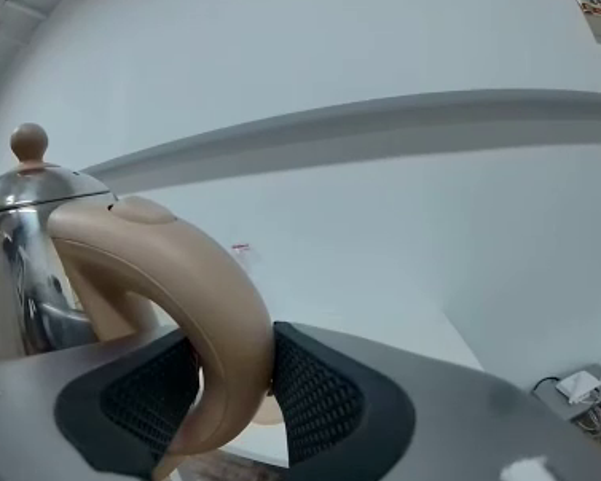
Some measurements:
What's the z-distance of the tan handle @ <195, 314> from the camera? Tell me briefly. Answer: The camera sees the tan handle @ <195, 314> at a depth of 76 mm.
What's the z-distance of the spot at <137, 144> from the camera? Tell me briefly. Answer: The camera sees the spot at <137, 144> at a depth of 749 mm.
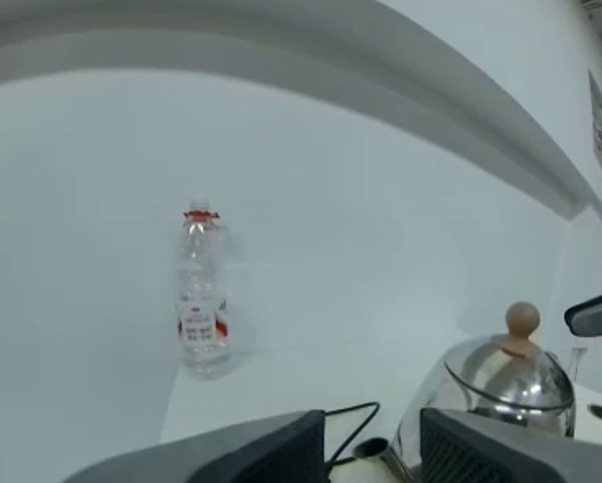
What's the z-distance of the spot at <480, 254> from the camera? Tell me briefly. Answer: The camera sees the spot at <480, 254> at a depth of 667 mm.
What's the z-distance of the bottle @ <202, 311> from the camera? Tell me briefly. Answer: The camera sees the bottle @ <202, 311> at a depth of 411 mm.
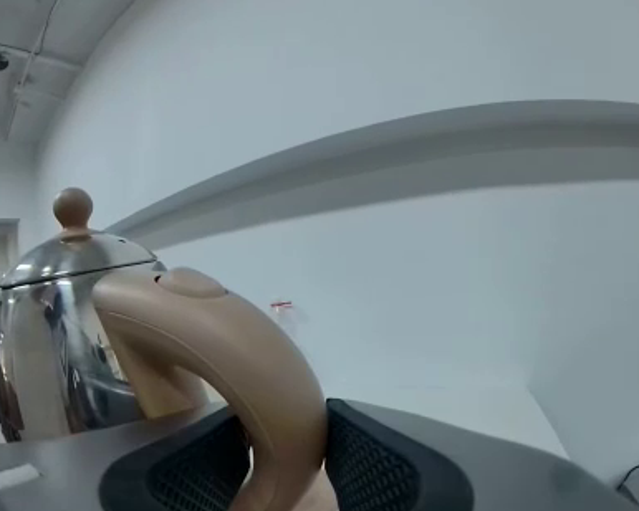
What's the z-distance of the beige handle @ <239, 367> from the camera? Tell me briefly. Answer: The camera sees the beige handle @ <239, 367> at a depth of 78 mm.
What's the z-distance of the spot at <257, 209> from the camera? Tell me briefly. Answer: The camera sees the spot at <257, 209> at a depth of 822 mm.
